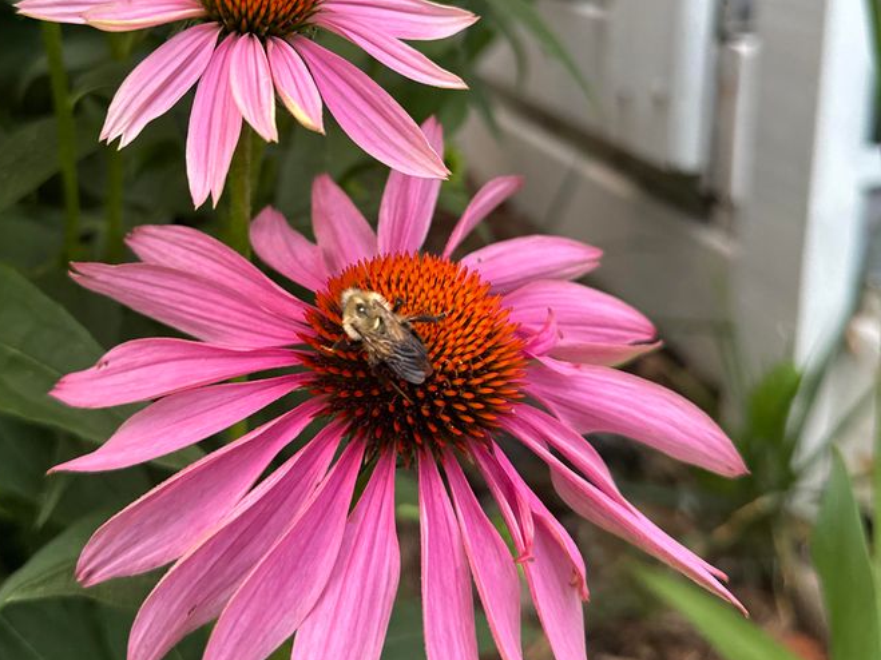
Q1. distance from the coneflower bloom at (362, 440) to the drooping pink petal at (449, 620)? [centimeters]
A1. Best guess: 3.2cm.

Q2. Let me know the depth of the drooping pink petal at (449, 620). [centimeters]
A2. 25.5cm.

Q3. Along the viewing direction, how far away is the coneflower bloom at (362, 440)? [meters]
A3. Estimated at 0.272m.

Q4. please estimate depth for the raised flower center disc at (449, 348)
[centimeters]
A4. Estimated at 27.2cm.

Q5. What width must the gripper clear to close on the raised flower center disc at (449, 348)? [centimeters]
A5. 3.5cm wide.

